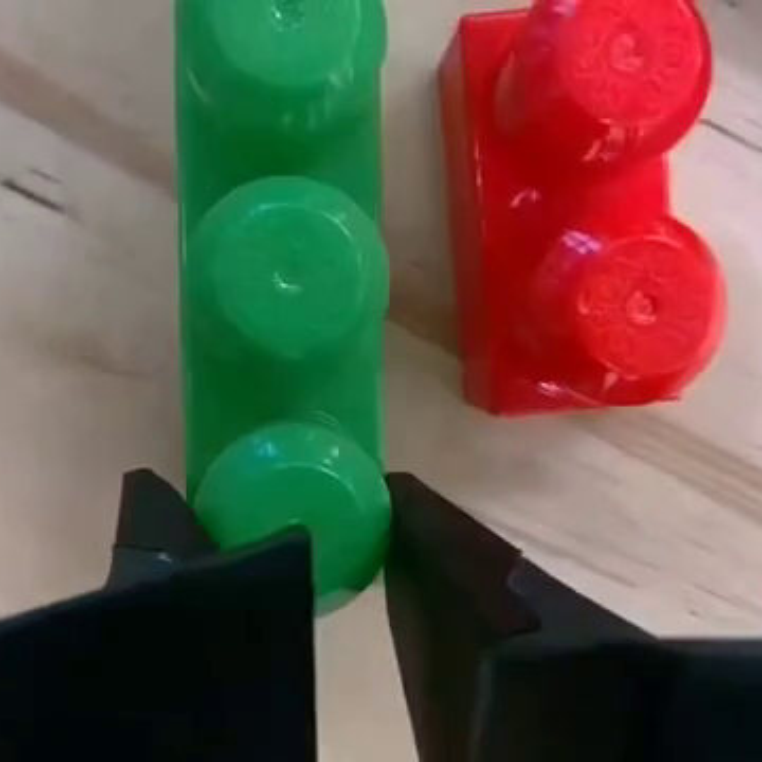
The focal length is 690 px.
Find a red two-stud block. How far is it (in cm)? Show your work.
Position in the image: (581, 212)
Edge pixels: (448, 211), (670, 200)
Apparent size = sqrt((670 - 448)^2 + (211 - 200)^2) = 222 px
Physical size: about 3.3 cm
Distance from the camera = focal length * physical size / apparent size = 690 * 3.3 / 222 = 10.3 cm
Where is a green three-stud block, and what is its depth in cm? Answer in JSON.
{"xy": [280, 255], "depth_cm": 8.3}
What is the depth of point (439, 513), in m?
0.090
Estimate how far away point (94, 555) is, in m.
0.126
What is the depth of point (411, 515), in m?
0.089
